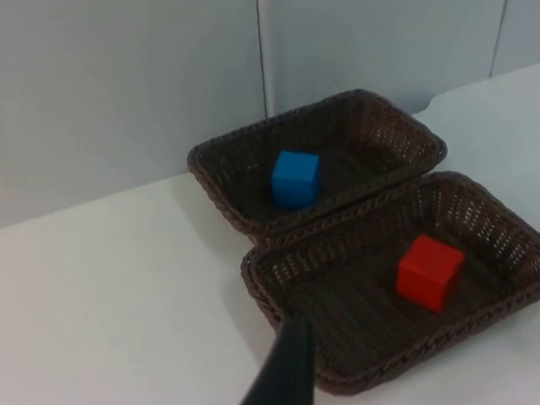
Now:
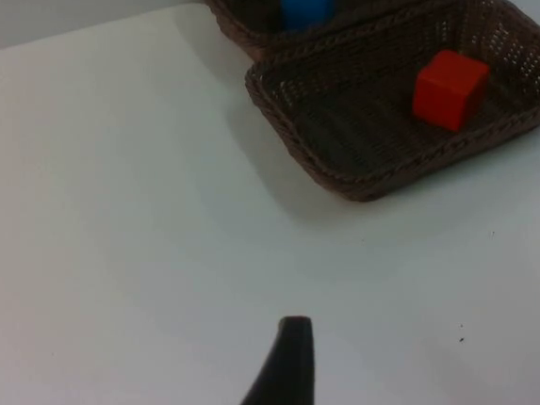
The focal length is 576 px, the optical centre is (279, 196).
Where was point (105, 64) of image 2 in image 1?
[108, 241]
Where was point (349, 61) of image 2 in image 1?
[336, 242]
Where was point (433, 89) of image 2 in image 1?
[414, 275]
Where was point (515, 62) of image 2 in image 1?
[488, 239]
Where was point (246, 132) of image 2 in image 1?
[242, 312]
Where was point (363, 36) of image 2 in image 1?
[347, 220]
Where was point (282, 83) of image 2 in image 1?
[275, 266]
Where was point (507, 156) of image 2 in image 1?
[488, 335]
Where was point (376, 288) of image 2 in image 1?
out of view
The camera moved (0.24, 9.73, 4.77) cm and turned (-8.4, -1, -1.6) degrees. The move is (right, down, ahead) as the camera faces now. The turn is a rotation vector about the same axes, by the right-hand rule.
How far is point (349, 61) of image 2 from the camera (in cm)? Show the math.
In image 1: (336, 242)
Lens distortion: small
Without the rotation = (336, 242) rotated by (8.4, 1, 1.6) degrees = (346, 159)
Shift in y = 159 − 61 = 98 px
Pixels from centre = 159 − 196 = -37 px
Depth = (focal length × move down − pixels from centre × move ahead) ÷ shift = (576 × 9.73 − (-37) × 4.77) ÷ 98 = (5604.48 − (-176.49)) ÷ 98 = 5780.97 ÷ 98 = 59.0 cm
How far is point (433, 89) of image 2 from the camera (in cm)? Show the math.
In image 1: (414, 275)
Lens distortion: small
Without the rotation = (414, 275) rotated by (8.4, 1, 1.6) degrees = (422, 194)
Shift in y = 194 − 89 = 105 px
Pixels from centre = 194 − 196 = -2 px
Depth = (focal length × move down − pixels from centre × move ahead) ÷ shift = (576 × 9.73 − (-2) × 4.77) ÷ 105 = (5604.48 − (-9.54)) ÷ 105 = 5614.02 ÷ 105 = 53.5 cm
